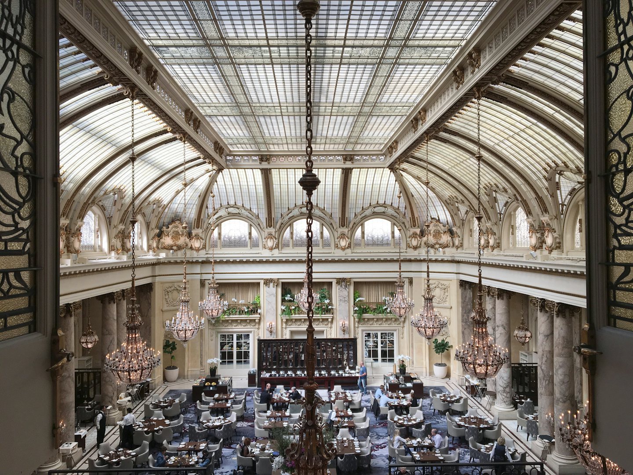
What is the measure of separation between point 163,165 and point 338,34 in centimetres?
1146

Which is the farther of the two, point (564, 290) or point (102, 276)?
point (102, 276)

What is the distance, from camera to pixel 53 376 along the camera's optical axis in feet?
14.0

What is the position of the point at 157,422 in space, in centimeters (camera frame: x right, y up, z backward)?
(-563, -652, -1745)

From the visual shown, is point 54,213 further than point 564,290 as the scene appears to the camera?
No

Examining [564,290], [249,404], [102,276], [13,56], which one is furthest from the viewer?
[249,404]

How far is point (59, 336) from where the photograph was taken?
431 cm

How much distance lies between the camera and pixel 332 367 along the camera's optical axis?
25.2 meters

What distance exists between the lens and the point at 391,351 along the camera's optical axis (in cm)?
2664

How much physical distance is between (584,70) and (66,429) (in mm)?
16553

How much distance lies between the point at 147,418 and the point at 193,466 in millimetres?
5065

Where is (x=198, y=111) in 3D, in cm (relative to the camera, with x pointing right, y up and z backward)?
(-378, 405, -1581)

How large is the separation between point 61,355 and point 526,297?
75.3 ft

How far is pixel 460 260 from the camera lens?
23594 millimetres

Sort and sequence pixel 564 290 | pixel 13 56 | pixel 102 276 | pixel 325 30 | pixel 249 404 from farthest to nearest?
1. pixel 249 404
2. pixel 102 276
3. pixel 564 290
4. pixel 325 30
5. pixel 13 56

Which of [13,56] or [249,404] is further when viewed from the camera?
[249,404]

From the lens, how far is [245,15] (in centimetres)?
980

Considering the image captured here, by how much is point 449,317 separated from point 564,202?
1099cm

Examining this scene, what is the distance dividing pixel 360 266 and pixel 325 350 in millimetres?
4759

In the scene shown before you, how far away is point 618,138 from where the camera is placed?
13.9 feet

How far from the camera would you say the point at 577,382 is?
18547mm

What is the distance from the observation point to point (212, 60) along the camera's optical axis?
11969mm

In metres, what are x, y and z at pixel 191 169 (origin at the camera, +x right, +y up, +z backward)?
(-5.53, 3.01, -21.92)
